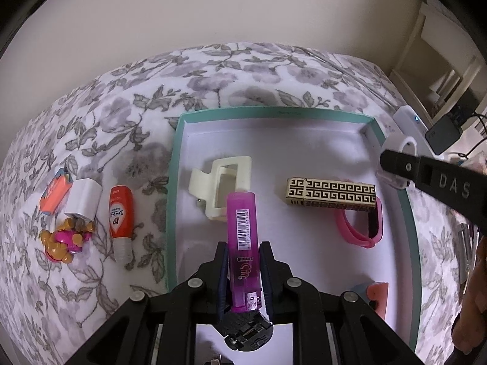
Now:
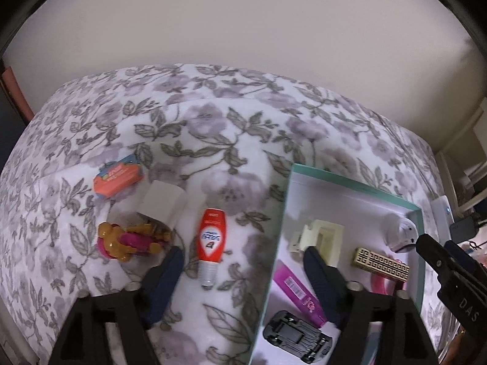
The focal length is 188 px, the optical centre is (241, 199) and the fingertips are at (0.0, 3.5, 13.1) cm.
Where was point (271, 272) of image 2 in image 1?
[175, 232]
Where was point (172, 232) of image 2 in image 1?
[93, 221]
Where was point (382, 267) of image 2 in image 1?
[330, 195]
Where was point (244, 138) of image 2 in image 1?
[147, 114]
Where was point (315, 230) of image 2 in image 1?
[215, 171]
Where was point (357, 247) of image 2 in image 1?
[287, 178]
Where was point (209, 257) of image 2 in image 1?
[116, 233]
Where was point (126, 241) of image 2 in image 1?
[58, 240]
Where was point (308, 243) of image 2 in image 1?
[209, 189]
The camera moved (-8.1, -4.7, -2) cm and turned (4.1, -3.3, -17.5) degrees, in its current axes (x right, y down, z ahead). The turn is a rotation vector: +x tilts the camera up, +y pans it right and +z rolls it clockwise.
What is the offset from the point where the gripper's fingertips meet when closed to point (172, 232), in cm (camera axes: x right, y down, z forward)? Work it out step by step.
Same point in image 1: (93, 221)
Lens distortion: too large to triangulate
Depth ≈ 19.1 cm
Right of the camera ≈ -7.5 cm
Down from the camera ≈ 3.6 cm
Offset = (right, down, depth) − fingertips = (-7.5, 3.6, 19.1) − (0.0, 3.5, 13.1) = (-7.5, 0.1, 6.0) cm
Between the fingers? no
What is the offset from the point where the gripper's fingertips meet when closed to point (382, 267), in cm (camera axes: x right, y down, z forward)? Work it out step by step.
Same point in image 1: (330, 195)
Lens distortion: too large to triangulate
Depth ≈ 15.7 cm
Right of the camera ≈ 15.7 cm
Down from the camera ≈ 7.7 cm
Offset = (right, down, depth) − fingertips = (15.7, 7.7, 15.7) − (0.0, 3.5, 13.1) = (15.7, 4.2, 2.6) cm
Between the fingers? no
